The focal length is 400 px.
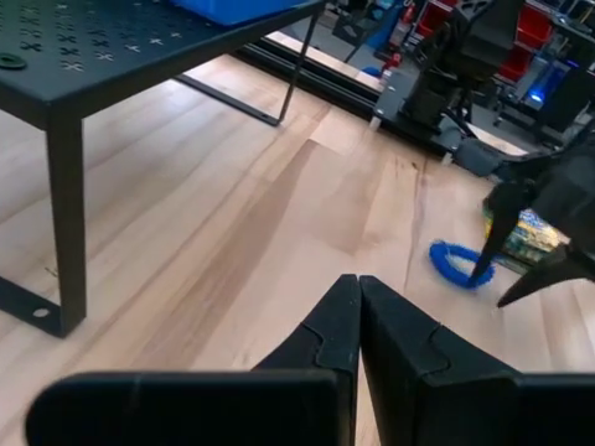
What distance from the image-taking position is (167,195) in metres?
0.314

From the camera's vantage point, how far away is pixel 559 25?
3.153 m

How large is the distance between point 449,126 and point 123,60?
18.55 inches

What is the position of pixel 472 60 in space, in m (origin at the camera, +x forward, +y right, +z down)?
(0.438, 0.197, -0.183)

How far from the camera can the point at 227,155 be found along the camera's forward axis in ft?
1.240

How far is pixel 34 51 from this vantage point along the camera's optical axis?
5.70 inches

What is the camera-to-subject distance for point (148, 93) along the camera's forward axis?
16.27 inches

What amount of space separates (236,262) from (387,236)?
0.486ft

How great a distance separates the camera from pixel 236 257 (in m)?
0.289

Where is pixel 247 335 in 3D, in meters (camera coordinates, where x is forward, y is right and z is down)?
(0.246, -0.030, 0.068)

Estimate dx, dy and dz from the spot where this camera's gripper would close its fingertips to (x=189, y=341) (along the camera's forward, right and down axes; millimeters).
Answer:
(123, -79, 47)

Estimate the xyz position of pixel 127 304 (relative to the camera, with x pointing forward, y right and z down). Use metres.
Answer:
(0.237, -0.098, 0.047)

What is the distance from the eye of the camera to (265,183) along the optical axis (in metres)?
0.364

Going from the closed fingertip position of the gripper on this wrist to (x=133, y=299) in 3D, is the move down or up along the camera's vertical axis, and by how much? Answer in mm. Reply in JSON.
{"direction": "down", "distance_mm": 25}

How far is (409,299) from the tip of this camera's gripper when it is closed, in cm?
22.0

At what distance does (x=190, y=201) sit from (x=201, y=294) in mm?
89

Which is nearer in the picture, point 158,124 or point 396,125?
point 158,124

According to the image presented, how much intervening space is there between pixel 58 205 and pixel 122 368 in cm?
9.8

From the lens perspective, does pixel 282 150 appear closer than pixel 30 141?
No

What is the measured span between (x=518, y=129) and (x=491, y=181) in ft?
11.030

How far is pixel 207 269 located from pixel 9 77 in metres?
0.166

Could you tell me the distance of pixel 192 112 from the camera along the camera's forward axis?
415mm

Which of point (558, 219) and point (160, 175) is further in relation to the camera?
point (160, 175)

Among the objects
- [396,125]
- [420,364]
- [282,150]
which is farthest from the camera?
[396,125]

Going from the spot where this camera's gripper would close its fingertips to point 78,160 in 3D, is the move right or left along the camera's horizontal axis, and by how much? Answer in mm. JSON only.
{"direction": "left", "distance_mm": 97}

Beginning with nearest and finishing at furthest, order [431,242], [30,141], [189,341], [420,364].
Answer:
1. [420,364]
2. [189,341]
3. [30,141]
4. [431,242]

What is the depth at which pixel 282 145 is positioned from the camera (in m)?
0.422
